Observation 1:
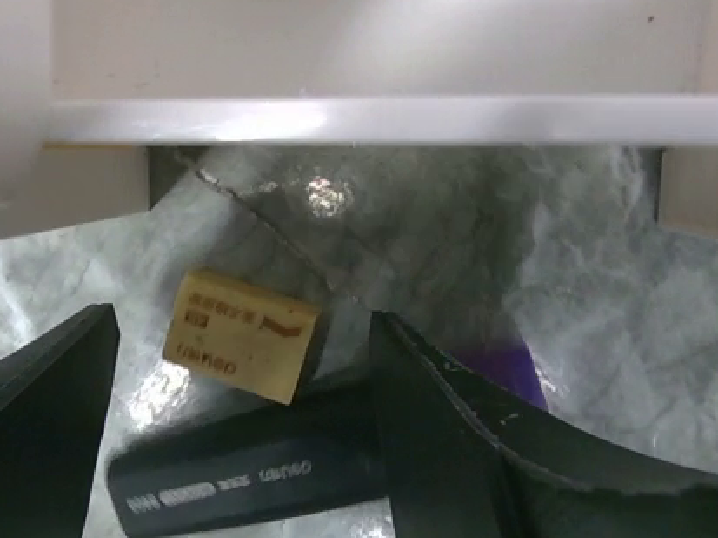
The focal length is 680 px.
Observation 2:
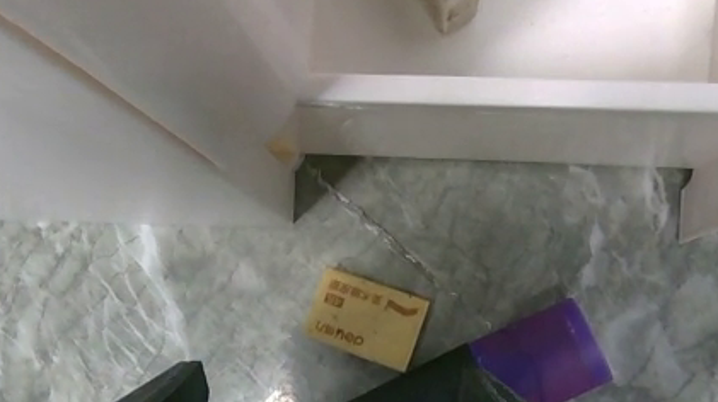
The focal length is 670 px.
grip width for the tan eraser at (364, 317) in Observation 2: 2 cm
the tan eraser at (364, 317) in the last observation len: 3 cm
